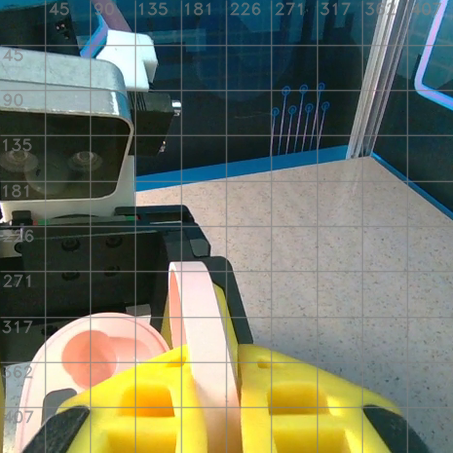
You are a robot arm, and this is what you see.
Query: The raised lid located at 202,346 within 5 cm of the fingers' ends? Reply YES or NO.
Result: YES.
